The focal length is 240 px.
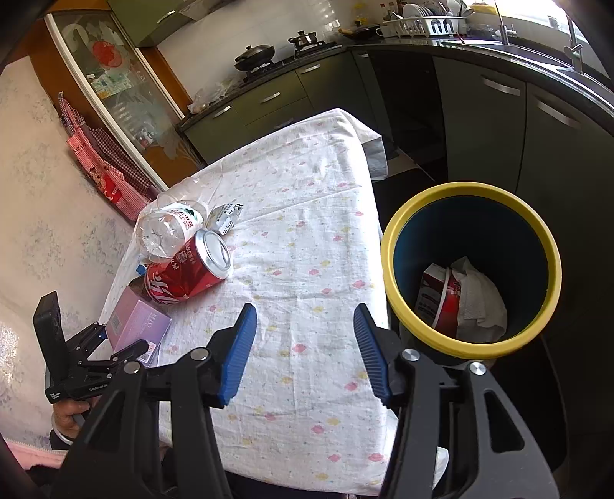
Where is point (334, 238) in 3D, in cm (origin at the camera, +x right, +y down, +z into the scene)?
(3.1, -1.3, 24.1)

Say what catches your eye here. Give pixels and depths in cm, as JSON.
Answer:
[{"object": "bin", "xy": [470, 269], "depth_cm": 31.1}, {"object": "red carton", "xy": [437, 298], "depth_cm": 33.4}]

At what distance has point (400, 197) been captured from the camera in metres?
1.16

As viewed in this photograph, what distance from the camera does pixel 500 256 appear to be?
10.31 inches

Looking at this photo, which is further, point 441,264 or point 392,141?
point 392,141

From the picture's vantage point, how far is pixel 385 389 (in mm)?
65

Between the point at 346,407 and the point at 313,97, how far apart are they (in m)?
1.62

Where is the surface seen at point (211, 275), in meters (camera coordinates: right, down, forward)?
(-0.100, 0.026, 0.240)

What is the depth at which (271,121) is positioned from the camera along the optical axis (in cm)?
141.1

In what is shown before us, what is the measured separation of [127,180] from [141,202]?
0.15 metres

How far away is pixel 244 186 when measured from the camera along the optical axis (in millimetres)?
398

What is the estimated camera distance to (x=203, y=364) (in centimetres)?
7.1

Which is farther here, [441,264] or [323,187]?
[441,264]

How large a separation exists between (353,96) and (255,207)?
1.45 m

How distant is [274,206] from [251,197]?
0.07 metres

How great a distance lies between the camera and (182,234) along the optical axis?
24.7 cm

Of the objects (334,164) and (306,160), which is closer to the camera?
(334,164)

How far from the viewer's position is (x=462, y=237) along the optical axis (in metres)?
0.30
